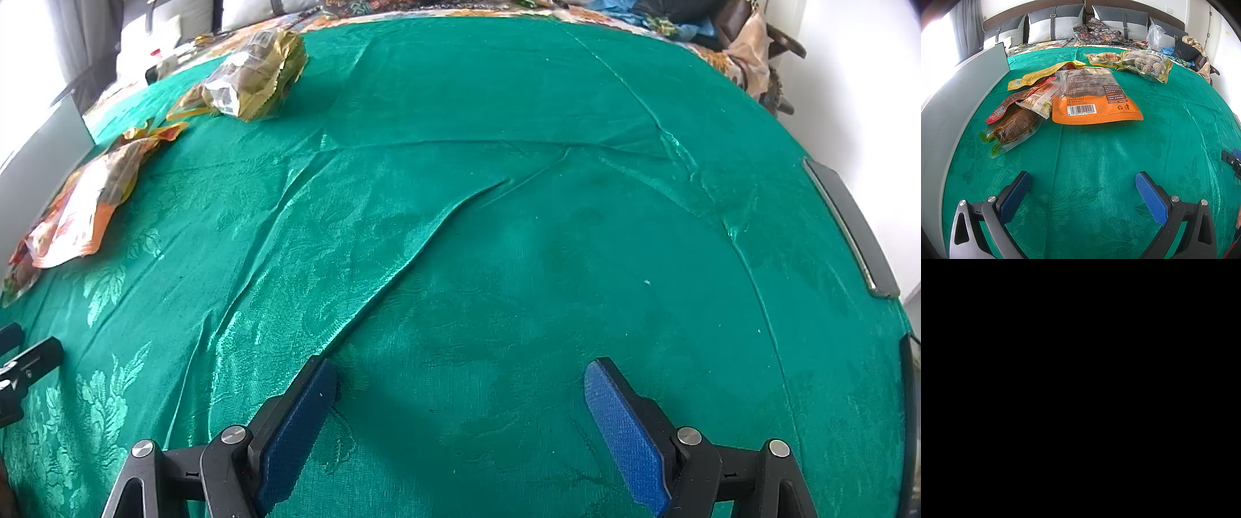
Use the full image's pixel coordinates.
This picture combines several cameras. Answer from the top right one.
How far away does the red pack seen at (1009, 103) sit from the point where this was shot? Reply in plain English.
In this image, the depth of the red pack seen at (1009, 103) is roughly 0.122 m.
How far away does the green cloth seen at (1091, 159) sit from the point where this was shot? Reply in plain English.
In this image, the depth of the green cloth seen at (1091, 159) is roughly 0.119 m.
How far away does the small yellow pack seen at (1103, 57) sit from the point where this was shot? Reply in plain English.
In this image, the depth of the small yellow pack seen at (1103, 57) is roughly 0.246 m.
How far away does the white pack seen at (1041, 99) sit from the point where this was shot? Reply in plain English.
In this image, the depth of the white pack seen at (1041, 99) is roughly 0.132 m.
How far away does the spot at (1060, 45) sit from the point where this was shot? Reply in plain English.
In this image, the depth of the spot at (1060, 45) is roughly 0.671 m.
